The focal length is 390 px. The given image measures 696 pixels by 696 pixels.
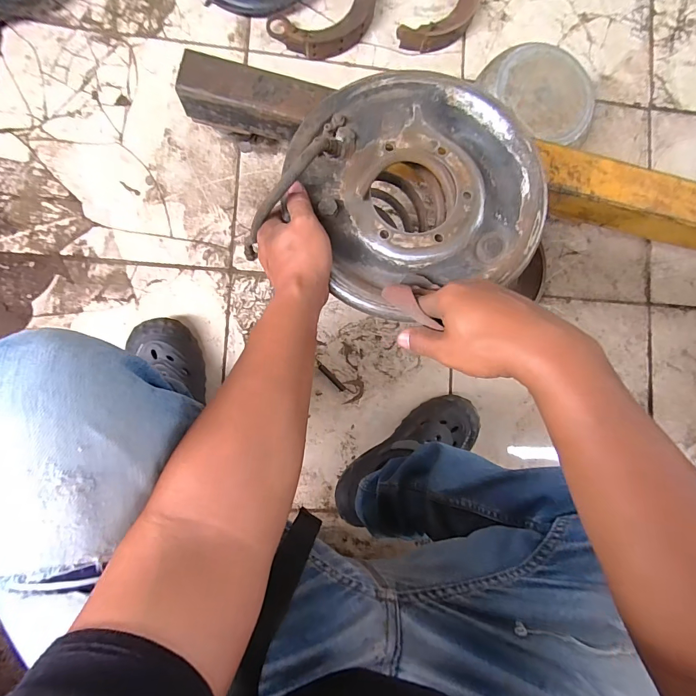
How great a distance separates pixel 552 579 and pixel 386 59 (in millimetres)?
834

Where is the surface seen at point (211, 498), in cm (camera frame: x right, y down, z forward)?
(-7.9, 8.7, 22.4)

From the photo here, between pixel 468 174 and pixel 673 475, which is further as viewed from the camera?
pixel 468 174

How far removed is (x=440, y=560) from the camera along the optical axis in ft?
1.283

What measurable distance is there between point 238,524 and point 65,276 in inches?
24.60

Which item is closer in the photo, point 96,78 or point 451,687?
point 451,687

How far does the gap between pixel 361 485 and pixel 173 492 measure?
40.2cm

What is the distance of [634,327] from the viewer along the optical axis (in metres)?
0.756

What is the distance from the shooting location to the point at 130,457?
22.4cm

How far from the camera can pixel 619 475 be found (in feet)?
0.732

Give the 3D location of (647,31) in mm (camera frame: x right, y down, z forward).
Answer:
(596, -631, 772)

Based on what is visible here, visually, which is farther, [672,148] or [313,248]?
[672,148]

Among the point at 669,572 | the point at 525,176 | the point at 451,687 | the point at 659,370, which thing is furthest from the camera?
the point at 659,370

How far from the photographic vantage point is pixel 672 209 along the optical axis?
58.2 centimetres

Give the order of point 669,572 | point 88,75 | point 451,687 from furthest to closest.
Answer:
point 88,75 > point 451,687 > point 669,572

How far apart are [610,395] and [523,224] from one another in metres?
0.234

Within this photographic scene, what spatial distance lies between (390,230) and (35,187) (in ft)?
2.057

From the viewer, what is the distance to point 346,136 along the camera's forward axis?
403 mm

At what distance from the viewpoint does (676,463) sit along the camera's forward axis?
0.723 feet

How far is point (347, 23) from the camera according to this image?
2.222ft

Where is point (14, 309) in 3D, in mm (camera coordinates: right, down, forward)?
(-547, -63, 635)

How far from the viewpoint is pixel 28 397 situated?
199mm

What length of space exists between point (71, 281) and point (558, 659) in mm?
801
